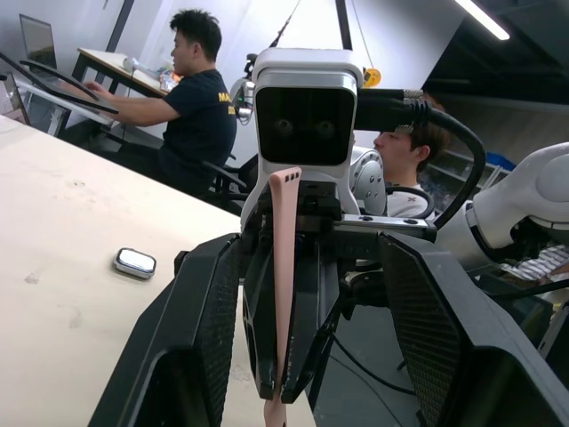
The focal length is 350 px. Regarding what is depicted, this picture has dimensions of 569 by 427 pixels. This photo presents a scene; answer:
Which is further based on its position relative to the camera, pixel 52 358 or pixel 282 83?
pixel 52 358

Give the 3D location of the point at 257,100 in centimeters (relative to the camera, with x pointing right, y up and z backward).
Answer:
(-1.1, 4.8, -14.8)

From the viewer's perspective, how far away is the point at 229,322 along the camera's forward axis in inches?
3.14

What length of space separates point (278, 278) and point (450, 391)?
48 millimetres

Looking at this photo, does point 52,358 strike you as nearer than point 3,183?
Yes

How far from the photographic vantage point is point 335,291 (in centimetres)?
12.2

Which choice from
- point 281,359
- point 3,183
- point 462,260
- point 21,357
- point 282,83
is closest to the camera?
point 281,359

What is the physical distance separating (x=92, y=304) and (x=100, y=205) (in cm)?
20.3

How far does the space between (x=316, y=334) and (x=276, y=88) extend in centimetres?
9.7

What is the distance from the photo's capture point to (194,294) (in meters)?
0.067

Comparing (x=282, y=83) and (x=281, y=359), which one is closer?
(x=281, y=359)

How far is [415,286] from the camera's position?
75mm

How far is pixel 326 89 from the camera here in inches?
5.56

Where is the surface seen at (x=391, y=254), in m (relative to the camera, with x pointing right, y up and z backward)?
(0.028, -0.011, -0.090)

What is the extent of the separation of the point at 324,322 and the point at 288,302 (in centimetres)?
1.5

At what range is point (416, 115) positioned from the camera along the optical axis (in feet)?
0.492

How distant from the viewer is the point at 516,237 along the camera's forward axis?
25.3cm

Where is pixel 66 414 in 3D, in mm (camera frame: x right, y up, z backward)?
(-128, -118, -202)

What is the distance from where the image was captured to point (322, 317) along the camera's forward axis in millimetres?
105

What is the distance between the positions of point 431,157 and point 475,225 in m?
0.735

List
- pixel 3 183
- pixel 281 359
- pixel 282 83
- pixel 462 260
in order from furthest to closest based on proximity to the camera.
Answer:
pixel 3 183 > pixel 462 260 > pixel 282 83 > pixel 281 359

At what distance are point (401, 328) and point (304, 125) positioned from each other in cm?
10.0

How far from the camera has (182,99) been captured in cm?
123.3
